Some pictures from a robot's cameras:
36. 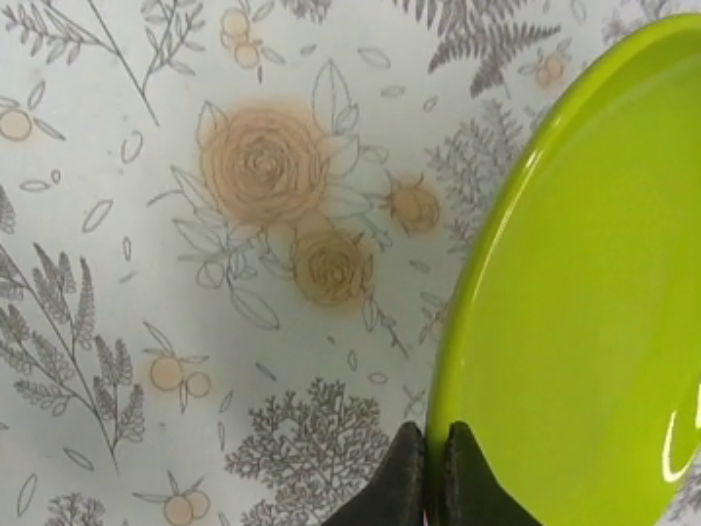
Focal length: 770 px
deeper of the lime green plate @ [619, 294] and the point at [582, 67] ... point at [582, 67]
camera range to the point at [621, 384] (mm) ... 191
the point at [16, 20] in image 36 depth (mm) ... 253
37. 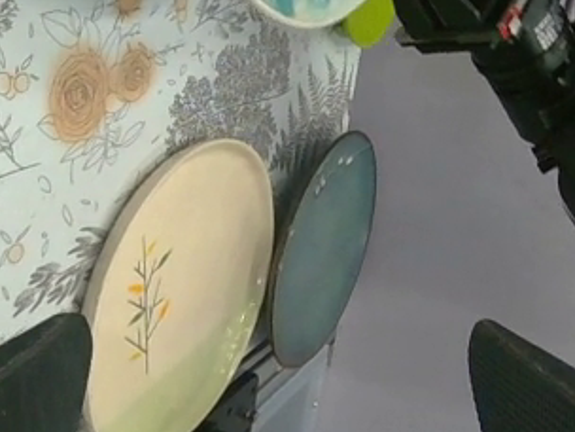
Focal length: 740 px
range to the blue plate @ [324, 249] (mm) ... 661
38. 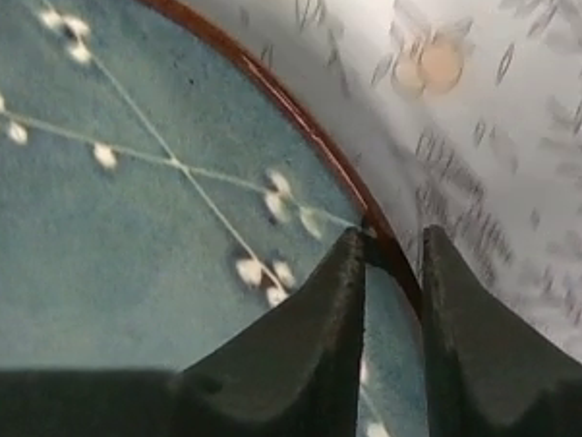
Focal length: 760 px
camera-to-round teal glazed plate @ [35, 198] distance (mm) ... 236
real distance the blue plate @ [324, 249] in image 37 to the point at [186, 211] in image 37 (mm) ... 240
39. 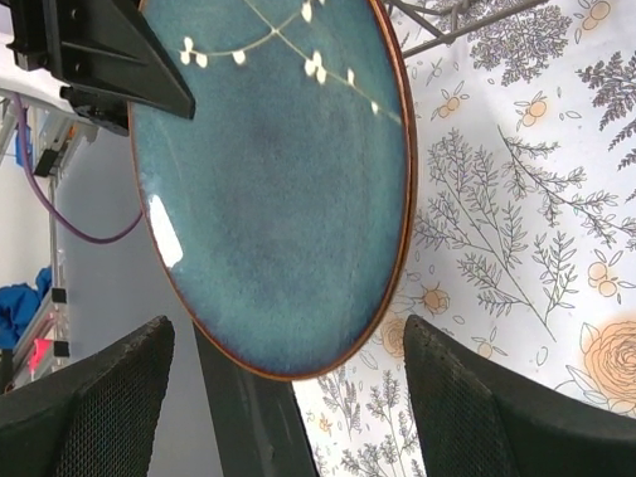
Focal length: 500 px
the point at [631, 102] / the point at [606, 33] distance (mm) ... 46
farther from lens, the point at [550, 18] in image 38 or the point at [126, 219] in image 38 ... point at [126, 219] in image 38
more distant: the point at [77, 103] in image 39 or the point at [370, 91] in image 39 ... point at [77, 103] in image 39
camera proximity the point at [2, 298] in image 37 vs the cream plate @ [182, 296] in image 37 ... point at [2, 298] in image 37
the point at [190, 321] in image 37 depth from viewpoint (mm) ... 478
